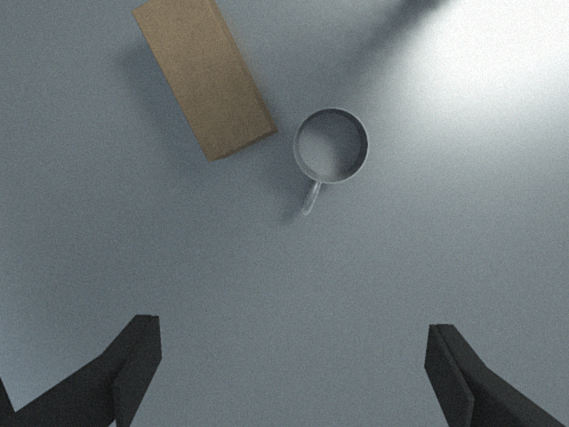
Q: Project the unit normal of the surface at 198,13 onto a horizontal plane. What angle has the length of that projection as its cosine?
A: 90°
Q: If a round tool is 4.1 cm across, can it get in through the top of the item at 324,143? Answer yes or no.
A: yes
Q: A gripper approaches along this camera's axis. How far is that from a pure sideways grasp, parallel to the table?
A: 79°
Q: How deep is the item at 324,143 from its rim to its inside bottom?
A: 6.1 cm
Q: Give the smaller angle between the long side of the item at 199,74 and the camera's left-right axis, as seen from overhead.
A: 64°
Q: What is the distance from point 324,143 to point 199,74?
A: 15.7 cm
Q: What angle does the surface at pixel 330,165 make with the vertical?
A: 90°
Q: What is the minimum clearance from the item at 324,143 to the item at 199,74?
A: 2.1 cm
